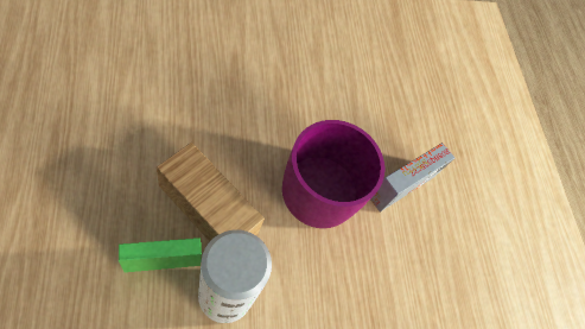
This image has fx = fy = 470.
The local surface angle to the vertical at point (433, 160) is 89 degrees.
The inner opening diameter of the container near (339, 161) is 0.087 metres.
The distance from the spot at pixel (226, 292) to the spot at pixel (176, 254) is 0.108 metres.
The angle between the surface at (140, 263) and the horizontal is 88 degrees.
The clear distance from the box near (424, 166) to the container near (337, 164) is 0.009 metres.
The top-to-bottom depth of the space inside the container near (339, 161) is 0.073 metres.
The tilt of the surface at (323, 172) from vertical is 90 degrees.
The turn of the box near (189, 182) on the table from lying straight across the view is 45 degrees.
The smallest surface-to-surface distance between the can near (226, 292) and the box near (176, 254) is 0.013 metres.
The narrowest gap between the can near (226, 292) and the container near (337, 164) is 0.082 metres.
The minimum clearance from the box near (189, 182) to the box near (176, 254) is 0.014 metres.
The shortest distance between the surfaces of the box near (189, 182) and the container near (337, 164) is 0.040 metres.
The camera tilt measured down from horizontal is 62 degrees.
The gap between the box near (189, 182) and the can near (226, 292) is 0.008 metres.
